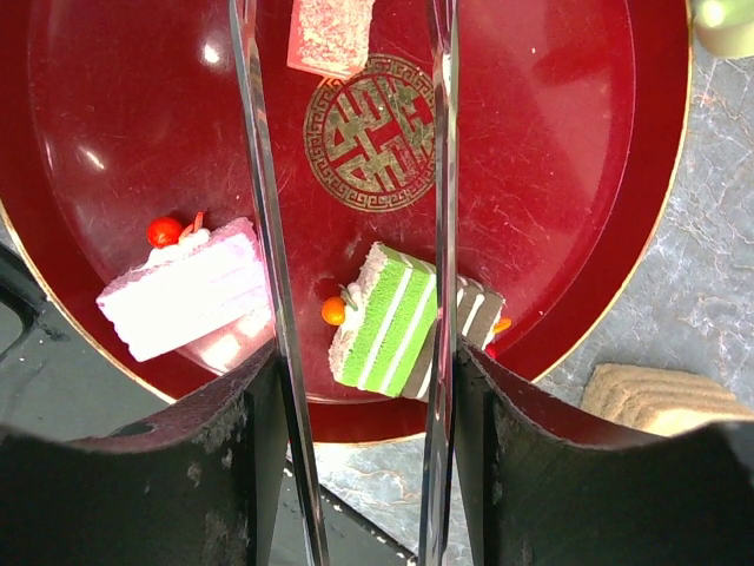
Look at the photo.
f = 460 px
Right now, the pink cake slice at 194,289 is 8.1 cm from the gripper tips.
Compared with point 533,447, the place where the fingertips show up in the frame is higher.
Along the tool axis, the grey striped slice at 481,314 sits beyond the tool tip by 5.1 cm.
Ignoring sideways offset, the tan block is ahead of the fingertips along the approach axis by 2.9 cm.
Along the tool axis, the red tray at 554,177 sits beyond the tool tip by 11.5 cm.
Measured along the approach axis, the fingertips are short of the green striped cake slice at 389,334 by 3.7 cm.
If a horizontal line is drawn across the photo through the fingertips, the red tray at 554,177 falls above it.
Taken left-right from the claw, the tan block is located 16.4 cm right.
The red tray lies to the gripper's right.
